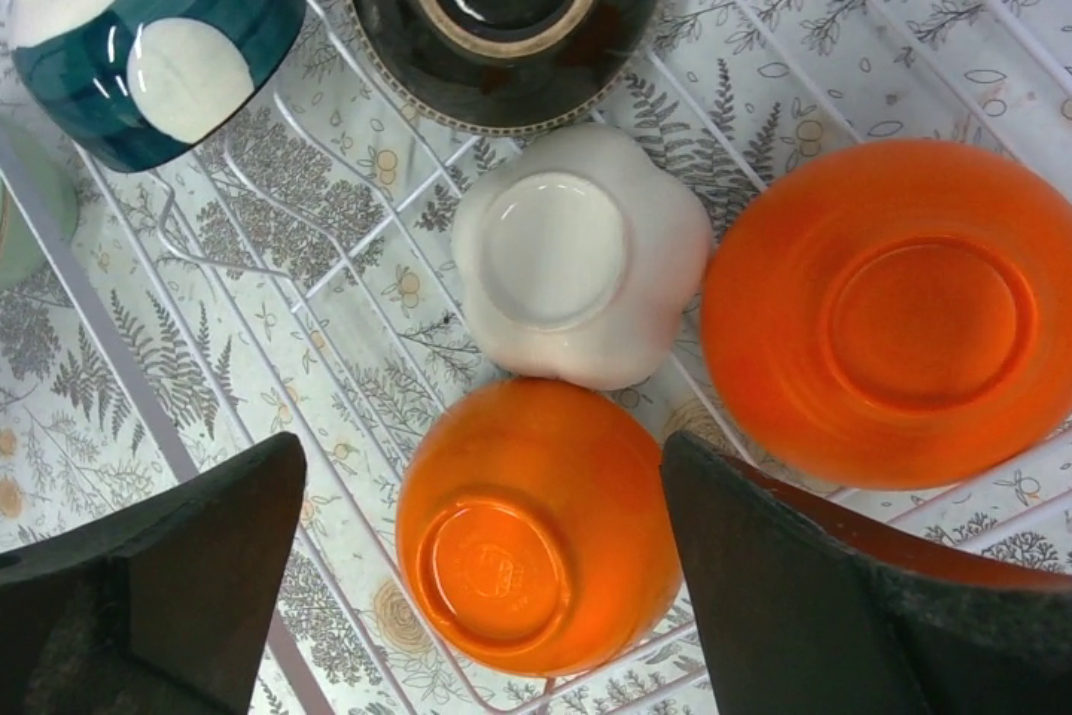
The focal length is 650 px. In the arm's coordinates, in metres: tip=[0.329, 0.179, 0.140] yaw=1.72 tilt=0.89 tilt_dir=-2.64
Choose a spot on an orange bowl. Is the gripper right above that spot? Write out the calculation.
Orange bowl: at (533, 529)
Where the gripper would land: (587, 400)
Error right in the picture: about -0.007 m
Error up in the picture: about -0.037 m
Picture right, in the arm's axes = (cos(yaw), sin(yaw)) = (cos(1.72), sin(1.72)) = (-0.149, 0.989)
Picture up, in the arm's axes = (-sin(yaw), cos(yaw)) = (-0.989, -0.149)
Move = error right * picture right + error up * picture up = -0.007 * (-0.149, 0.989) + (-0.037) * (-0.989, -0.149) = (0.038, -0.001) m
Goal = tip + move = (0.329, 0.179) + (0.038, -0.001) = (0.367, 0.178) m
Distance to move = sqrt(0.038^2 + (-0.001)^2) = 0.038 m
Lined up (within 0.02 m)? 0.038 >= 0.02, so no
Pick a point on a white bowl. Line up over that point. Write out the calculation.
White bowl: at (582, 230)
Where the gripper would land: (587, 400)
Error right in the picture: about 0.005 m
Error up in the picture: about 0.058 m
Picture right, in the arm's axes = (cos(yaw), sin(yaw)) = (cos(1.72), sin(1.72)) = (-0.149, 0.989)
Picture up, in the arm's axes = (-sin(yaw), cos(yaw)) = (-0.989, -0.149)
Move = error right * picture right + error up * picture up = 0.005 * (-0.149, 0.989) + 0.058 * (-0.989, -0.149) = (-0.058, -0.004) m
Goal = tip + move = (0.329, 0.179) + (-0.058, -0.004) = (0.271, 0.175) m
Distance to move = sqrt((-0.058)^2 + (-0.004)^2) = 0.058 m
Already lined up (within 0.02 m)? 0.058 >= 0.02, so no
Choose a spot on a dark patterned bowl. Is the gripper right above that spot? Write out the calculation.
Dark patterned bowl: at (503, 66)
Where the gripper would land: (587, 400)
Error right in the picture: about -0.011 m
Error up in the picture: about 0.102 m
Picture right, in the arm's axes = (cos(yaw), sin(yaw)) = (cos(1.72), sin(1.72)) = (-0.149, 0.989)
Picture up, in the arm's axes = (-sin(yaw), cos(yaw)) = (-0.989, -0.149)
Move = error right * picture right + error up * picture up = -0.011 * (-0.149, 0.989) + 0.102 * (-0.989, -0.149) = (-0.099, -0.026) m
Goal = tip + move = (0.329, 0.179) + (-0.099, -0.026) = (0.230, 0.153) m
Distance to move = sqrt((-0.099)^2 + (-0.026)^2) = 0.102 m
Lined up (within 0.02 m)? 0.102 >= 0.02, so no
